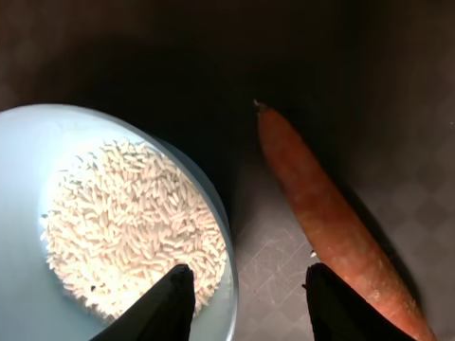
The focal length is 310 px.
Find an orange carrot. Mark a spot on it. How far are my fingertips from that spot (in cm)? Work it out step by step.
Where the fingertips would meet: pixel (243, 280), depth ≈ 9.5 cm
Orange carrot: pixel (344, 244), depth ≈ 11.6 cm
Ahead = object depth − fingertip depth = 11.6 − 9.5 = 2.1 cm
Right of the fingertips ≈ 3.8 cm
Down from the fingertips ≈ -0.6 cm
Straight-line distance = √(ahead² + right² + down²) = √(2.1² + 3.8² + (-0.6)²) = 4.4 cm
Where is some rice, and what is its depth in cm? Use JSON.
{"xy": [129, 223], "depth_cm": 13.3}
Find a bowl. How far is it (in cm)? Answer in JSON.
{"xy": [5, 302], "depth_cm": 13.2}
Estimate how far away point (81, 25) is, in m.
0.138
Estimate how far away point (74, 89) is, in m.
0.144
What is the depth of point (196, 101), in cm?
13.7
